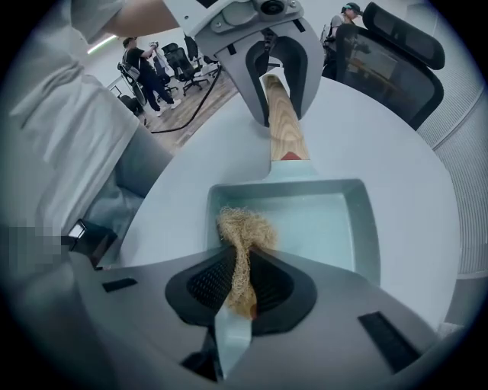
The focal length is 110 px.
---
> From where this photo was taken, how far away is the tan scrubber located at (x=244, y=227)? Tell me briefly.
About 4.4 in from the camera.
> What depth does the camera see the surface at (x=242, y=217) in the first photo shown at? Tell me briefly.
Roughly 4.7 in from the viewpoint.
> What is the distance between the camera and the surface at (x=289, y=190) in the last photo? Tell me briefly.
Around 4.3 in.
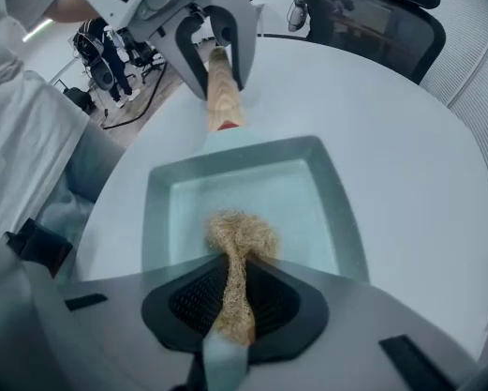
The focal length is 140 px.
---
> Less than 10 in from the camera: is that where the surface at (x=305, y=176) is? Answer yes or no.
yes
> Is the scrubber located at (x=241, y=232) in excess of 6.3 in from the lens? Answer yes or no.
no
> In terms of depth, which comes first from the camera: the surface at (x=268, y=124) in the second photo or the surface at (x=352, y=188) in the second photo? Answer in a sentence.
Pretty sure it's the surface at (x=352, y=188) in the second photo.
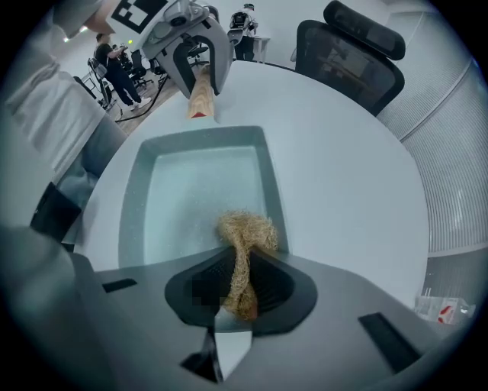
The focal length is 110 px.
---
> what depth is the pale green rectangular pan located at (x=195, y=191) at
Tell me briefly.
It's roughly 4.9 in from the lens.
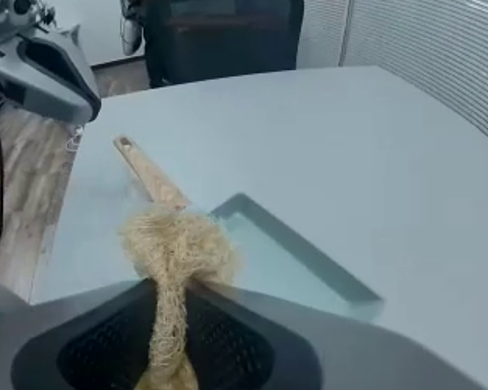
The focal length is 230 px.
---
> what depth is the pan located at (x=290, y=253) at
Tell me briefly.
Roughly 10.0 in.
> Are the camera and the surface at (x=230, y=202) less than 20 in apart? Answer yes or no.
yes
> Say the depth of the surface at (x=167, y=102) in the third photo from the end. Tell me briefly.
It's about 7.9 in away.
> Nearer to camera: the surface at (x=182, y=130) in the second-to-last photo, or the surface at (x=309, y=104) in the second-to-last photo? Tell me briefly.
the surface at (x=182, y=130) in the second-to-last photo
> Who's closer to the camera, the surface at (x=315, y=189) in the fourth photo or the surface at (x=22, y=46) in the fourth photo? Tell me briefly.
Looks like the surface at (x=22, y=46) in the fourth photo.
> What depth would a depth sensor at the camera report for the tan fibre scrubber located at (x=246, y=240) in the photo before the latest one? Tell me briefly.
4.3 in, roughly.
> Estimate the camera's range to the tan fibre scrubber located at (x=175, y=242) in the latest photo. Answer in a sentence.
The camera is 4.4 in from the tan fibre scrubber located at (x=175, y=242) in the latest photo.
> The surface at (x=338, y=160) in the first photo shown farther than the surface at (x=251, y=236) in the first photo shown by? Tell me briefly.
Close to 1.0 in.
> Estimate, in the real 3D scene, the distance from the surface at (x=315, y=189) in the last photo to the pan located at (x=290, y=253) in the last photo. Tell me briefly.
About 4.3 in, straight-line.
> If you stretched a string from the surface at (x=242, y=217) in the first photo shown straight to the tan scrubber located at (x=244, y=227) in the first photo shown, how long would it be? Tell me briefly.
My estimate is 0.5 in.
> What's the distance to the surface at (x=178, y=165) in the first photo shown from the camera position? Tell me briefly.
The depth is 6.6 in.
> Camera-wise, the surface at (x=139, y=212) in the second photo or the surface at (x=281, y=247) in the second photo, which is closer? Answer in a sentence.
The surface at (x=281, y=247) in the second photo is in front.
